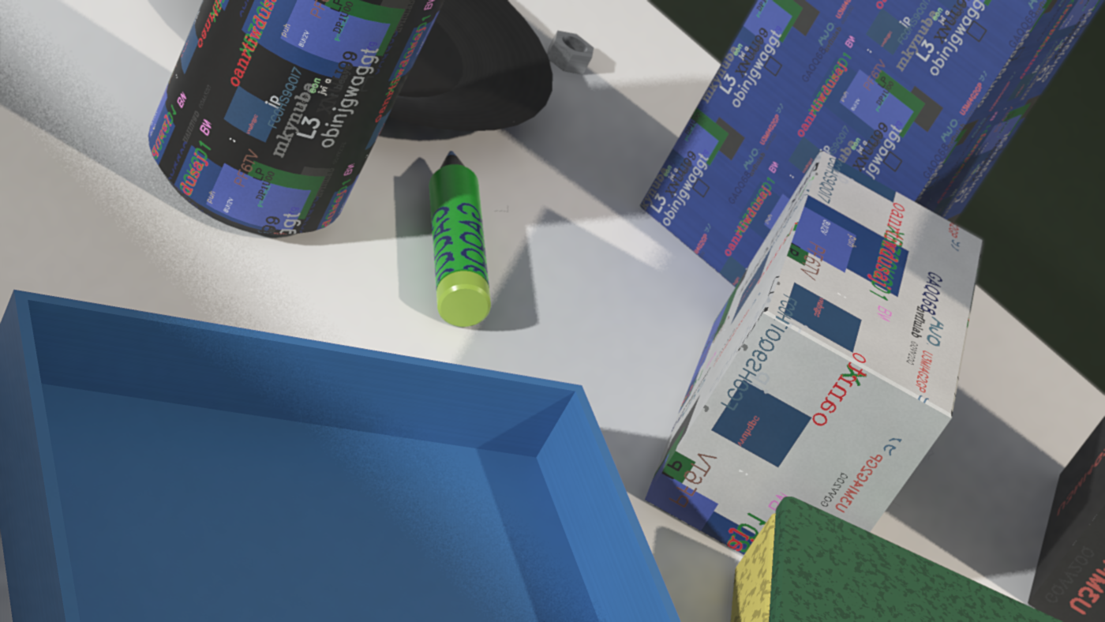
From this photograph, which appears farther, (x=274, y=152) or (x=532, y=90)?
(x=532, y=90)

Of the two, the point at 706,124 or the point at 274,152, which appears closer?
the point at 274,152

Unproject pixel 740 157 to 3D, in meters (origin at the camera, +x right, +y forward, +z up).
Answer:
(0.066, 0.789, 0.054)

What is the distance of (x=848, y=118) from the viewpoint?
2.499 feet

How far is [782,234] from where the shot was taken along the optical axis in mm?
708

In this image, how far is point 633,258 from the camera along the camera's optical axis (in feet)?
2.586

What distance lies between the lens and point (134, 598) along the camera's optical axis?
0.548 m

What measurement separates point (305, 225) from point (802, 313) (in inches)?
6.26

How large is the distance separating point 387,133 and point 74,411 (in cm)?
22.0

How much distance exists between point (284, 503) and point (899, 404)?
177mm

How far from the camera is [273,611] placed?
0.566 m

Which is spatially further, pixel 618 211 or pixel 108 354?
pixel 618 211

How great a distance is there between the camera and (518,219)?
77.5cm

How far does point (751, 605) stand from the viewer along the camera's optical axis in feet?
2.080

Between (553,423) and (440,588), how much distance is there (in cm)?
7.7

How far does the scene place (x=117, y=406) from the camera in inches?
23.64

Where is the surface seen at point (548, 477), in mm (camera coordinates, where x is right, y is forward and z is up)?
(-1, 658, -49)
